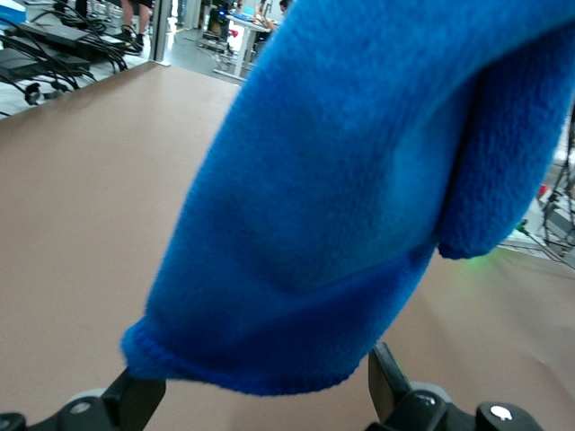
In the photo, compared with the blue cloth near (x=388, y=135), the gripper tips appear lower.
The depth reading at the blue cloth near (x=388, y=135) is 7.4 cm.
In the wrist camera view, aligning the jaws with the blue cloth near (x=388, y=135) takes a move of 3.1 cm to the right and 8.8 cm up.
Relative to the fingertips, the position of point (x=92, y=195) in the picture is higher.
